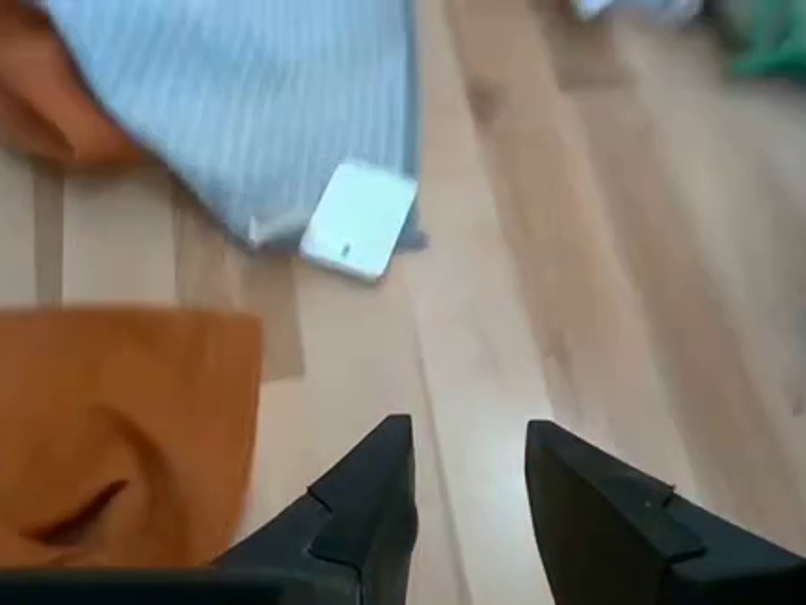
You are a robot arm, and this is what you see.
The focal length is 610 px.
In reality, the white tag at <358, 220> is 1.4 inches wide.
